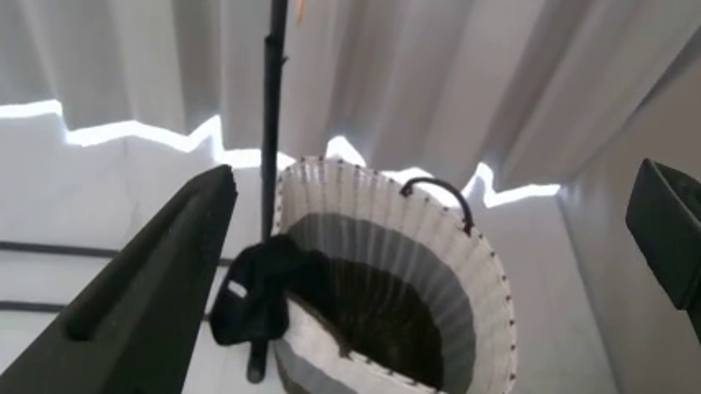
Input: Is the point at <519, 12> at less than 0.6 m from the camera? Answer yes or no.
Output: No
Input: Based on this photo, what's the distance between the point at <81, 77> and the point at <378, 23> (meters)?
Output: 0.7 m
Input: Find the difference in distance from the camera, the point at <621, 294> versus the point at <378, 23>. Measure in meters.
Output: 0.2 m
